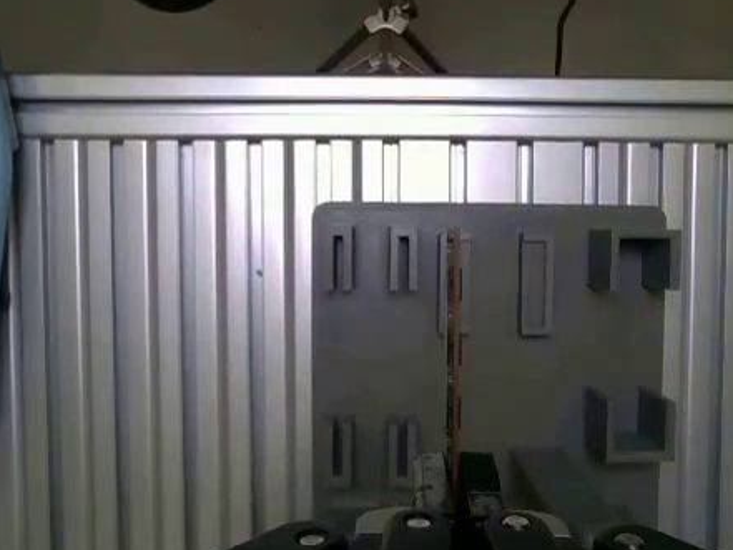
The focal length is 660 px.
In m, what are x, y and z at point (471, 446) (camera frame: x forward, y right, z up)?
(0.384, 0.062, -0.101)

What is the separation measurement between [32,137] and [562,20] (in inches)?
40.79

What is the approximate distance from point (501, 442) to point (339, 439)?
9.5 centimetres

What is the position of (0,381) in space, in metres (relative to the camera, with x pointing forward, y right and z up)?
(0.391, -0.213, -0.062)

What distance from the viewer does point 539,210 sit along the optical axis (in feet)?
1.229

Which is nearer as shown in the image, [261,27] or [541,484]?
[541,484]

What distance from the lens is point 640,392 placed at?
0.377 meters

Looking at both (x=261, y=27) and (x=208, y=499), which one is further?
(x=261, y=27)

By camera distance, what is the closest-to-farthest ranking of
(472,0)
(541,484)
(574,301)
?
(541,484)
(574,301)
(472,0)

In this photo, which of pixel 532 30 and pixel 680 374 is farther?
pixel 532 30

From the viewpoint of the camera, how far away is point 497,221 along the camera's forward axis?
1.228 feet

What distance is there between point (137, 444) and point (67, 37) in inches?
41.45

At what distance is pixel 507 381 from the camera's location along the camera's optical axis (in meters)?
0.380

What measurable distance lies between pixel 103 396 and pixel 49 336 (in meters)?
0.048

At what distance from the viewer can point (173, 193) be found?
385 millimetres

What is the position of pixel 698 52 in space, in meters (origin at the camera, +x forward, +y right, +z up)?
(1.183, 0.618, 0.414)

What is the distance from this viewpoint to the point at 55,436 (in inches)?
15.63

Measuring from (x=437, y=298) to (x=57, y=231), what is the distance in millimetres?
223

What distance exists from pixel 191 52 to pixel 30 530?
0.979 metres

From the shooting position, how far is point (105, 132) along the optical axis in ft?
1.257

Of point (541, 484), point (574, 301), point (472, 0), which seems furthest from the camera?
point (472, 0)

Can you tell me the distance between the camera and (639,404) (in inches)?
14.92

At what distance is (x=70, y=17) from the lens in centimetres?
120.3
